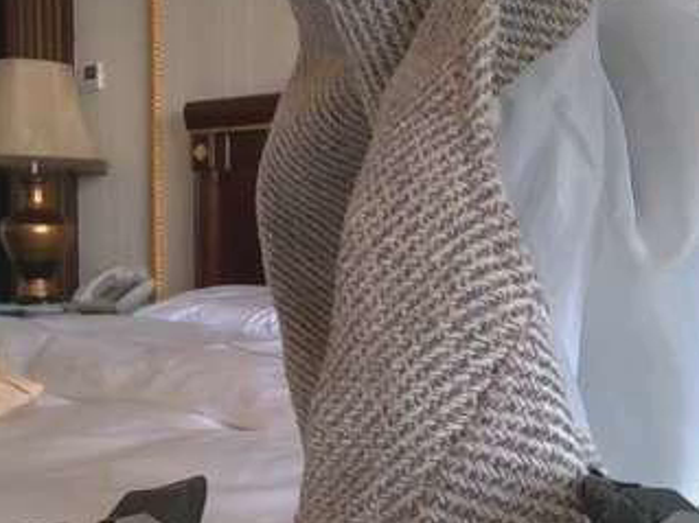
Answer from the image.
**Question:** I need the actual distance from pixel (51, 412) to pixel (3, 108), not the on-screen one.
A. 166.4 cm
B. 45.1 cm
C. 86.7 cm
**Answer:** A.

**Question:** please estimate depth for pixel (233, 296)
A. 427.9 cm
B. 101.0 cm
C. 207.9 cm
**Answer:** C.

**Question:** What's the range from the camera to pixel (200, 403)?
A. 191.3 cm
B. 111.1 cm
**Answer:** B.

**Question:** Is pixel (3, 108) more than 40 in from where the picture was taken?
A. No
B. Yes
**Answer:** B.

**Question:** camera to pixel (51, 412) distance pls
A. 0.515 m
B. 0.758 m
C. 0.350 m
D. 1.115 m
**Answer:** D.

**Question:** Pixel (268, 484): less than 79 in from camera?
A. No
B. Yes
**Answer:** B.

